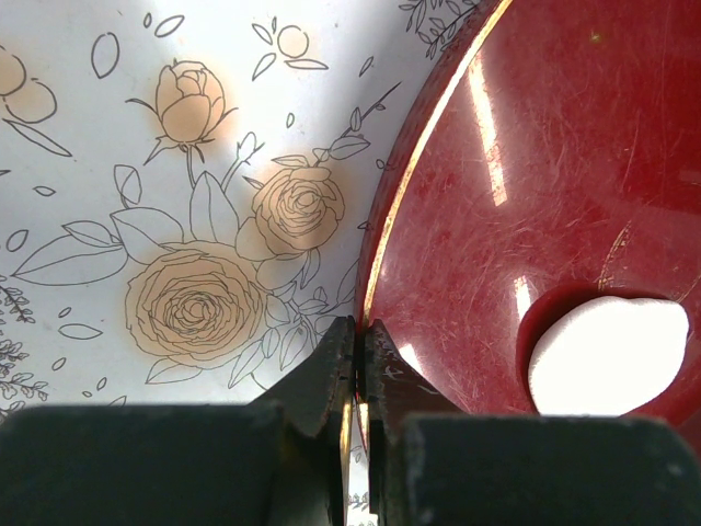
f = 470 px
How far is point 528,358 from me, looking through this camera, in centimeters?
Looks like 19.1 centimeters.
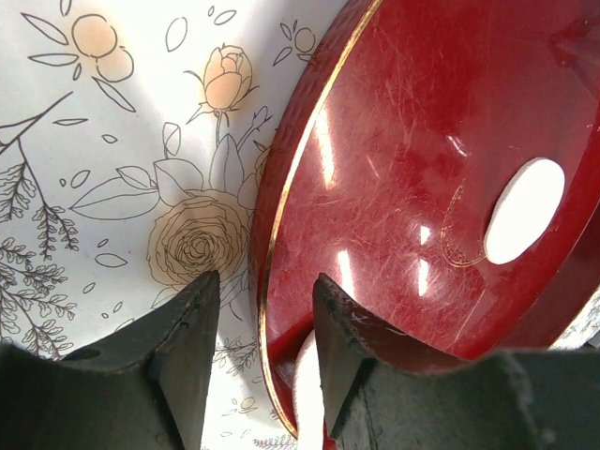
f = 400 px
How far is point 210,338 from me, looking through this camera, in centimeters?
Looks like 12.0 centimeters.
